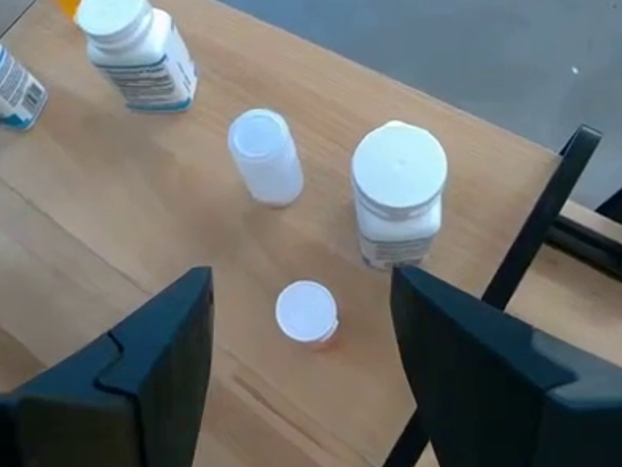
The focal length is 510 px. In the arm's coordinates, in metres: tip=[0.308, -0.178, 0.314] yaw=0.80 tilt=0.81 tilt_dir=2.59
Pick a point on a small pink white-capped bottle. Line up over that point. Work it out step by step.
Small pink white-capped bottle: pixel (306, 314)
Going straight down, the gripper lands at: (359, 372)
Offset right in the picture ≈ -0.018 m
Offset up in the picture ≈ 0.019 m
Picture right, in the arm's axes = (cos(yaw), sin(yaw)) = (cos(0.80), sin(0.80)) = (0.697, 0.717)
Picture up, in the arm's axes = (-sin(yaw), cos(yaw)) = (-0.717, 0.697)
Move = offset right * picture right + offset up * picture up = -0.018 * (0.697, 0.717) + 0.019 * (-0.717, 0.697) = (-0.026, 0.000) m
Target = tip + move = (0.308, -0.178) + (-0.026, 0.000) = (0.282, -0.178) m
Distance to move = sqrt((-0.026)^2 + 0.000^2) = 0.026 m
Already lined up (within 0.02 m)? 0.026 >= 0.02, so no
